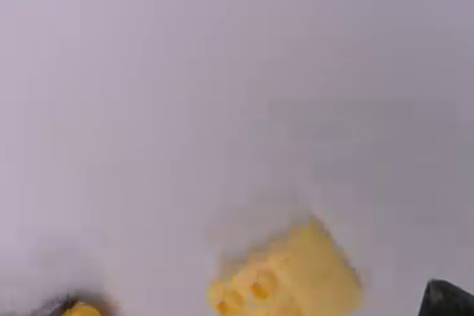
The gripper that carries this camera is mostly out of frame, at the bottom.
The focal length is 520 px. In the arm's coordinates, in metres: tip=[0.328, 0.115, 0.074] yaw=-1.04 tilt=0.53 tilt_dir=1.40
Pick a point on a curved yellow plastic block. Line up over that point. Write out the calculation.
Curved yellow plastic block: at (284, 296)
Where the gripper would land: (288, 185)
Offset right in the image ≈ 0.003 m
Offset up in the image ≈ -0.036 m
Image right, in the arm's axes = (cos(yaw), sin(yaw)) = (cos(-1.04), sin(-1.04)) = (0.506, -0.862)
Image up, in the arm's axes = (-sin(yaw), cos(yaw)) = (0.862, 0.506)
Move = offset right × image right + offset up × image up = 0.003 × (0.506, -0.862) + (-0.036) × (0.862, 0.506) = (-0.030, -0.021) m
Target = tip + move = (0.328, 0.115) + (-0.030, -0.021) = (0.298, 0.094) m
Length of the move = √((-0.030)² + (-0.021)²) = 0.037 m
Lined up already (within 0.02 m)? 0.037 ≥ 0.02, so no
